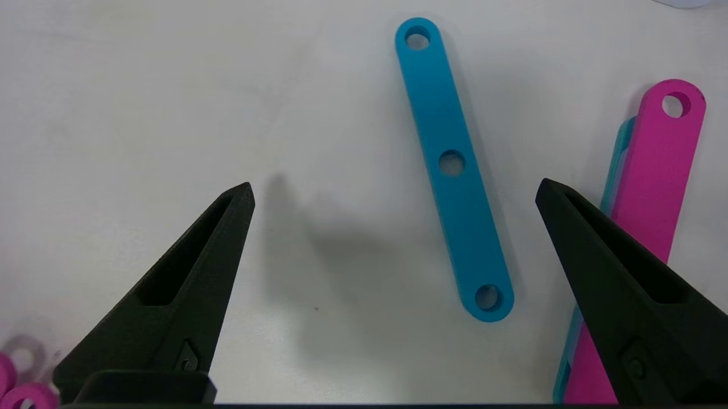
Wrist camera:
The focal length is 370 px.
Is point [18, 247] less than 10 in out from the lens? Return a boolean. true
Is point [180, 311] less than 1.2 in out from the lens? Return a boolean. false
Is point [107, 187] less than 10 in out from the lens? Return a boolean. true
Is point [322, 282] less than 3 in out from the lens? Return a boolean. false
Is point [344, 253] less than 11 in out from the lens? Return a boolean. true
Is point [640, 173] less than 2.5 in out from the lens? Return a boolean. false
